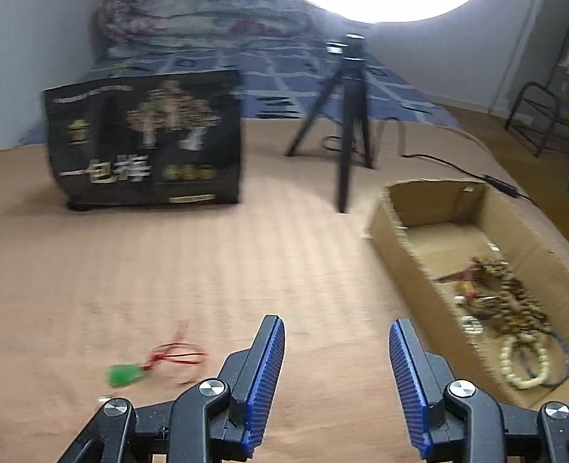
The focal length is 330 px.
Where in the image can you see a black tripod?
(350, 140)

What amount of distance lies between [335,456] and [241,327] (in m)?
0.13

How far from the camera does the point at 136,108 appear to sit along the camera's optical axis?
295 millimetres

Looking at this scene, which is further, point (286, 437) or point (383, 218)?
point (383, 218)

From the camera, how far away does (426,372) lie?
7.9 centimetres

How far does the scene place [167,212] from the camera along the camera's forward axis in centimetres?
35.4

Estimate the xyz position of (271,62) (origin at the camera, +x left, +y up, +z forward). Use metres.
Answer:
(0.050, 0.479, 0.854)

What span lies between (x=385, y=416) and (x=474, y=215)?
11.09 inches

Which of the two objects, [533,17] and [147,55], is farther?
[533,17]

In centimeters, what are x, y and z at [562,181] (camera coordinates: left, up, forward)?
(-142.7, 28.1, 124.9)

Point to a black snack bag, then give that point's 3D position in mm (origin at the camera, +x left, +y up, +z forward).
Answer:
(145, 140), at (149, 94, 316)

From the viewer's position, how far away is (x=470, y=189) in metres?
0.34

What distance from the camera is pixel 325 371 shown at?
0.24m

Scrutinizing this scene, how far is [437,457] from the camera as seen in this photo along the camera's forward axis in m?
0.06

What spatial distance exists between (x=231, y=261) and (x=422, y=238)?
206 millimetres

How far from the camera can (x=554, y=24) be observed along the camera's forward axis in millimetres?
1273

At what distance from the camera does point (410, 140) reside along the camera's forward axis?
542 millimetres

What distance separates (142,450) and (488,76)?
224.9cm

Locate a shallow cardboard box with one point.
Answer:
(389, 231)

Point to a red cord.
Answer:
(166, 356)

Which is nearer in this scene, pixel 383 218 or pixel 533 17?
pixel 383 218
